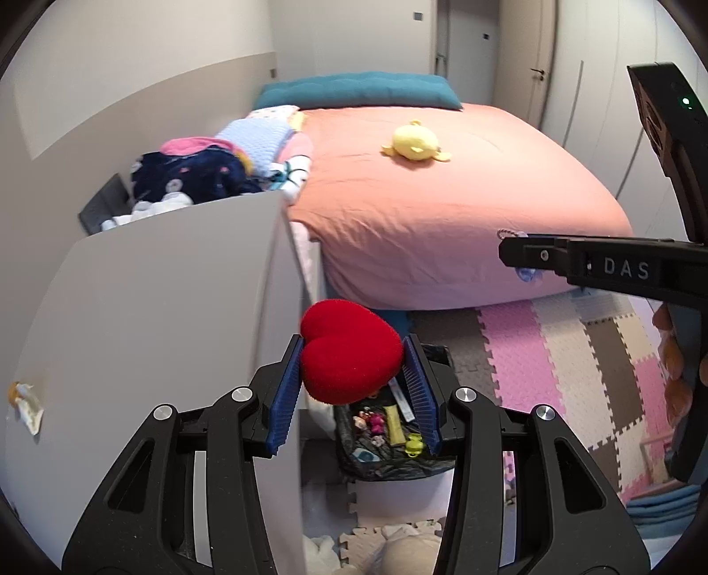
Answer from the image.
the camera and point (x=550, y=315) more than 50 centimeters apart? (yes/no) yes
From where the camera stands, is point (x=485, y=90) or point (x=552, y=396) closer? point (x=552, y=396)
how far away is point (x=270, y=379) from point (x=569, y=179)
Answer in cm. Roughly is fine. around 143 centimeters
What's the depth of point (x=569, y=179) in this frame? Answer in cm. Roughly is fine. around 92 centimeters
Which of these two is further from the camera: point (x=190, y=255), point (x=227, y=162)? point (x=227, y=162)
